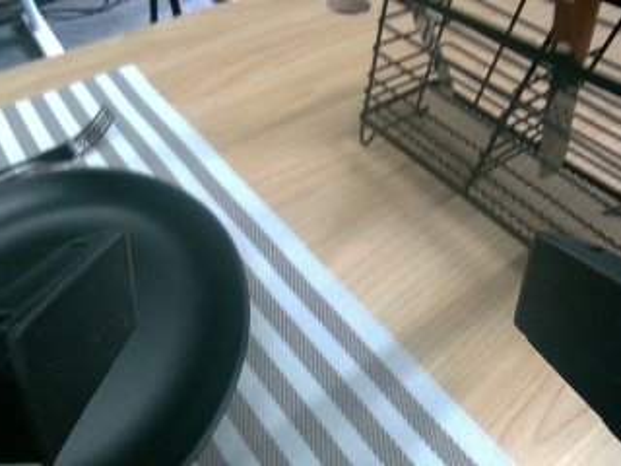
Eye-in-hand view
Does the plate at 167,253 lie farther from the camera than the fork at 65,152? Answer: no
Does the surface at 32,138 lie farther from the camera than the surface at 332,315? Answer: yes
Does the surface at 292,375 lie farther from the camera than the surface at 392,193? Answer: no
